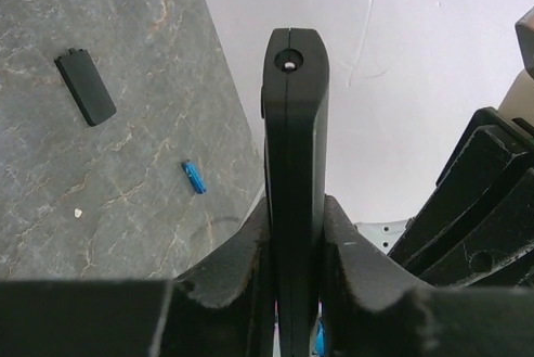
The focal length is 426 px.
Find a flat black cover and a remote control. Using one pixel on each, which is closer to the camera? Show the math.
Flat black cover: at (86, 87), depth ~ 33.2 cm
Remote control: at (295, 141), depth ~ 8.2 cm
Compare the depths: 8.2 < 33.2
Closer to the camera: remote control
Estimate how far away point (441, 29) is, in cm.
71.5
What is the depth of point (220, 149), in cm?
59.1
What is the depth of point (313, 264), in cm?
10.7
